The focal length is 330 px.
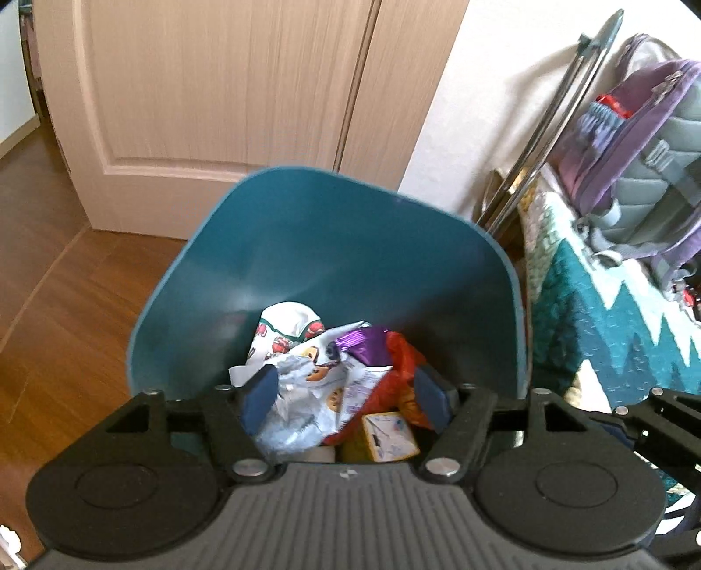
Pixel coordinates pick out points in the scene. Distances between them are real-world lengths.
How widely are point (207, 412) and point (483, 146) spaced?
690 millimetres

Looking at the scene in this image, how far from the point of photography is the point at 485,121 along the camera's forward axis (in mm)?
549

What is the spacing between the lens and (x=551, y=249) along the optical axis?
432mm

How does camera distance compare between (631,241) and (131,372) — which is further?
(631,241)

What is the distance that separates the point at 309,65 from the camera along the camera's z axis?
42.3 cm

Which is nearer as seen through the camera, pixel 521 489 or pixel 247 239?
pixel 521 489

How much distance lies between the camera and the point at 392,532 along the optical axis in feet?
0.14

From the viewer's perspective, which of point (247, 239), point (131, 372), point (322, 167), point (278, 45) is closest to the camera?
point (131, 372)

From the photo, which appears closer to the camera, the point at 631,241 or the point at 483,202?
the point at 631,241

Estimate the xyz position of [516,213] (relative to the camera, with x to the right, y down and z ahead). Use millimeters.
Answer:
(334, -159, 588)

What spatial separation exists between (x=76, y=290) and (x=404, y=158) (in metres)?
0.81

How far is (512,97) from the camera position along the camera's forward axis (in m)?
0.49

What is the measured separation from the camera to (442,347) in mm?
313

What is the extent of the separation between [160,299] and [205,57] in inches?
18.32

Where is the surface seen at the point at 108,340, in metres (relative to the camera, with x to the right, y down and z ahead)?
(-0.528, 0.104, 0.573)

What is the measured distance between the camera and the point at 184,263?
0.19 meters

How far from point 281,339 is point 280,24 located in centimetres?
45.6

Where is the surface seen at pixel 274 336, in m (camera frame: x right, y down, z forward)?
(-0.087, 0.050, 0.373)

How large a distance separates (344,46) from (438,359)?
45.7cm

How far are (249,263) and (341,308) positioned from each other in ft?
0.42

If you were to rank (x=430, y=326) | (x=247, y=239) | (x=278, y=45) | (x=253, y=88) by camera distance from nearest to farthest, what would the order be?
(x=247, y=239) < (x=430, y=326) < (x=278, y=45) < (x=253, y=88)

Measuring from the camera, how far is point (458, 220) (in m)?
0.26

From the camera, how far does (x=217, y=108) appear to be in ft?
1.57
